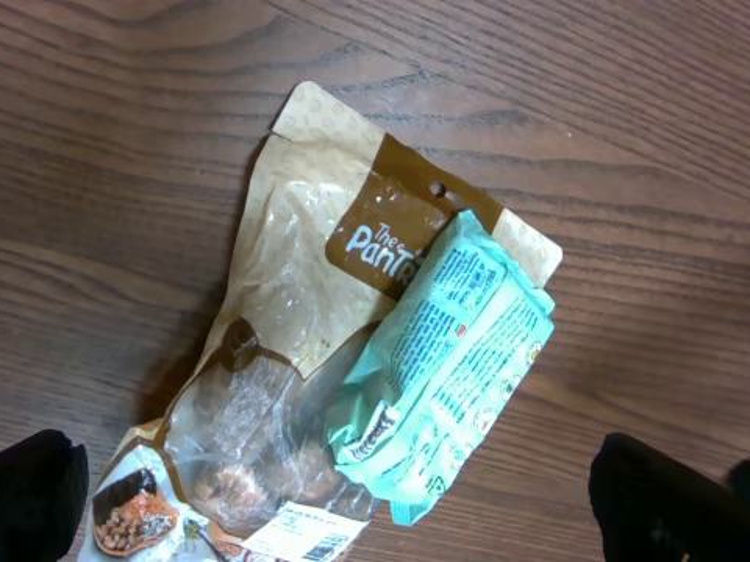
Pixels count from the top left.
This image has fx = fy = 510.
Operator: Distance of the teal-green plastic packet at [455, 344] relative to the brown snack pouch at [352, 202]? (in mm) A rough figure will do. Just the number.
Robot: 74
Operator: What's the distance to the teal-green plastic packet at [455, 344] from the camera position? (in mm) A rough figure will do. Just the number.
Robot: 214
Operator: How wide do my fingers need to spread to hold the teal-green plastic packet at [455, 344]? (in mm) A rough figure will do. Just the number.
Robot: 68
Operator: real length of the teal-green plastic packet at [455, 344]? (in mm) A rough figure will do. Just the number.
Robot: 116
